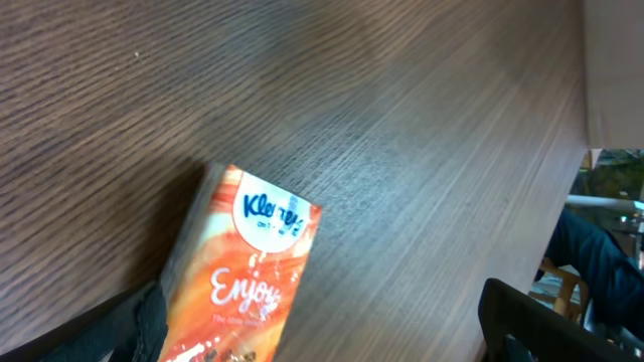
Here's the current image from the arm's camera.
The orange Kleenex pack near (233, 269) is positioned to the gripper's left.
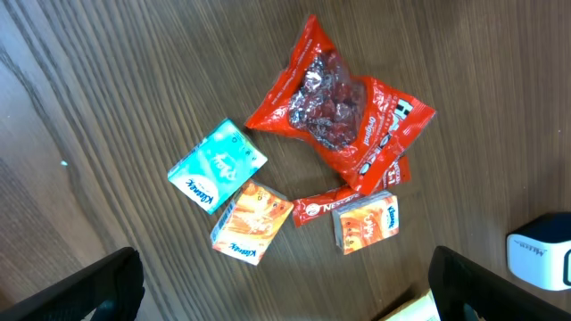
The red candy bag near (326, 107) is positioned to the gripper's right.
